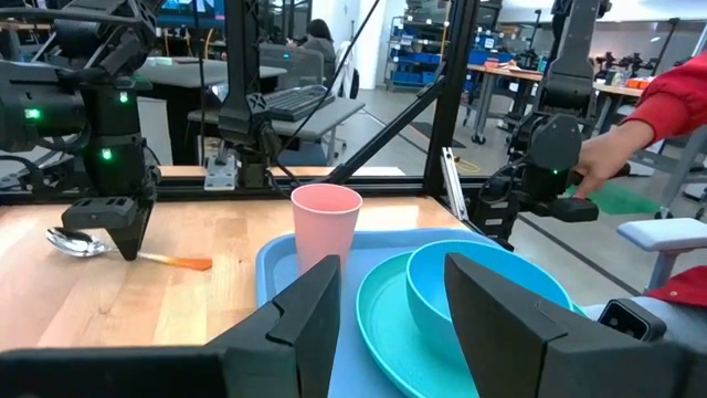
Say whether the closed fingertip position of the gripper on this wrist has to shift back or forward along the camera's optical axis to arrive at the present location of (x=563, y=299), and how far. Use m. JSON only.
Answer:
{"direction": "forward", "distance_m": 0.222}

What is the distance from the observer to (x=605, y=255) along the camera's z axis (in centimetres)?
222.7

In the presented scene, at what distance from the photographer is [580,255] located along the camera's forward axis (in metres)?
2.195

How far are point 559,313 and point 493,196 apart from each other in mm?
786

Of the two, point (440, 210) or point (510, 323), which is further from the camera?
point (440, 210)

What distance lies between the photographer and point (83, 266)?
434 mm

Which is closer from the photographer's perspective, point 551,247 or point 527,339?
point 527,339

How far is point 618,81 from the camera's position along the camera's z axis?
3.399 meters

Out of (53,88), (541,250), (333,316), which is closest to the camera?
(333,316)

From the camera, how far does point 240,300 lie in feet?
1.348

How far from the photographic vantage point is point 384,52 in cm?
532.8

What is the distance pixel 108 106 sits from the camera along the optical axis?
14.24 inches

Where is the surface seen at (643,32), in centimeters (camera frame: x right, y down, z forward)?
(320.9, -190.0, 395.2)

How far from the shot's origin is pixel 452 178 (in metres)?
0.707

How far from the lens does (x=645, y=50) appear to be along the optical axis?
3.921m

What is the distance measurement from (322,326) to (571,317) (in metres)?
0.049

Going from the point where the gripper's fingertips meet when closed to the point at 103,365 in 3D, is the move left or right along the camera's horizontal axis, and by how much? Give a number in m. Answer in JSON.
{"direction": "left", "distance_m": 0.036}

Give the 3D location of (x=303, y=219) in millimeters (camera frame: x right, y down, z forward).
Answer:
(-59, 19, 403)

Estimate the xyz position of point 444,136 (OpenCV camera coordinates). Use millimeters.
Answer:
(178, -133, 720)

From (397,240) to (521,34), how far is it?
5.317m

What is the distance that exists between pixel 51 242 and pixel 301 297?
0.559 metres

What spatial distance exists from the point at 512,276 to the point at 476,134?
13.222ft

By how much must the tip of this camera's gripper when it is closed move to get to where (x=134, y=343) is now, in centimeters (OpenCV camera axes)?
(-22.3, 11.5, 23.0)

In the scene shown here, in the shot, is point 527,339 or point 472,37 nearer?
point 527,339

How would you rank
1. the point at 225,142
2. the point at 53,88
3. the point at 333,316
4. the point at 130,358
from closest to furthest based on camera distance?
the point at 130,358 → the point at 333,316 → the point at 53,88 → the point at 225,142

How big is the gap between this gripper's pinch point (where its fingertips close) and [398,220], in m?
0.538

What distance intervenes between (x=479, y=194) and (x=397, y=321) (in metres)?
0.492
